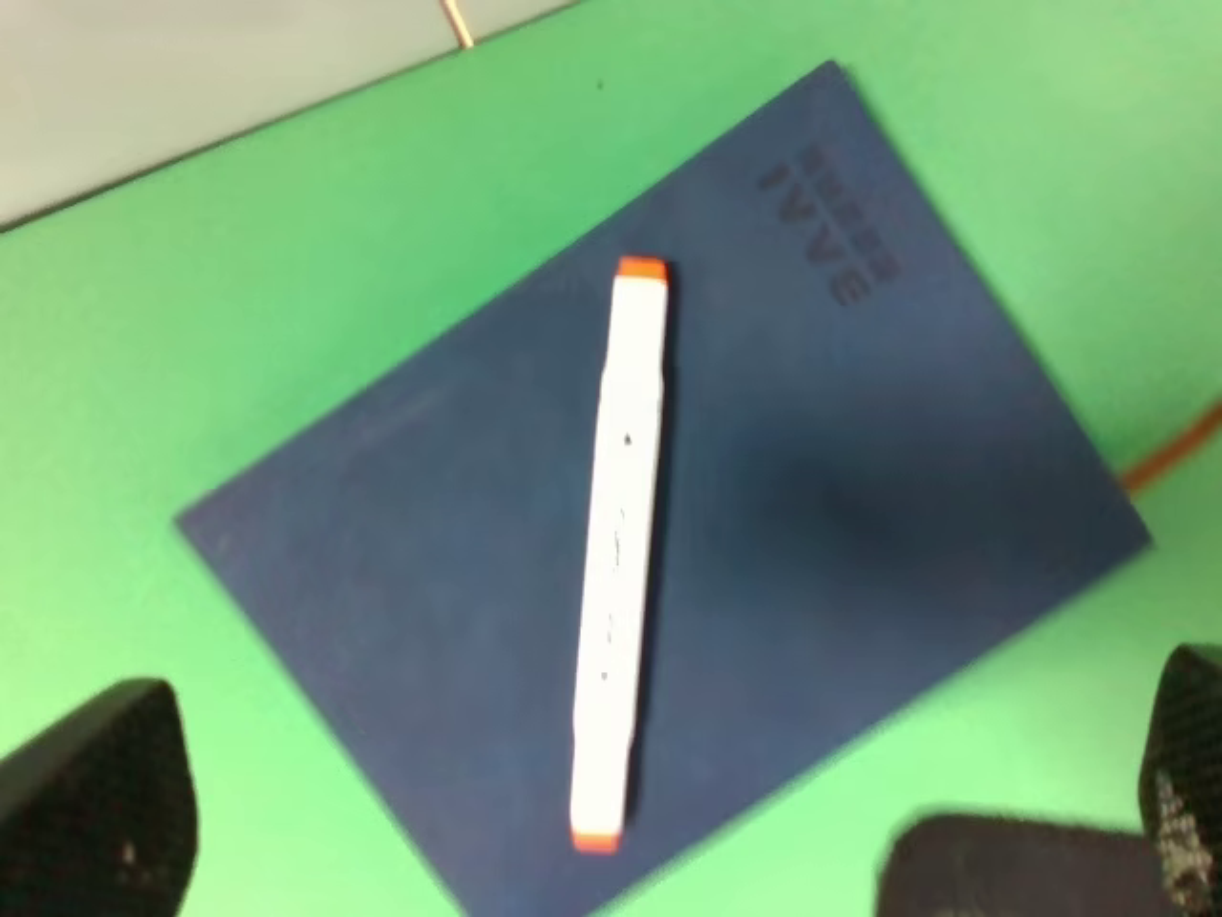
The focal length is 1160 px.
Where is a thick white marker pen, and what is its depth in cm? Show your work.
Position in the image: (617, 539)
Edge pixels: (593, 853), (642, 259)
Size in pixels = √((642 − 593)² + (853 − 259)²) = 596 px
Real size ≈ 16.6 cm
Depth = focal length × real size / size in pixels = 1160 × 16.6 / 596 = 32.3 cm
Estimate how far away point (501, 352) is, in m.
0.327
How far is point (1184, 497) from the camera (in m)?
0.331
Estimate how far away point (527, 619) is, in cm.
32.4
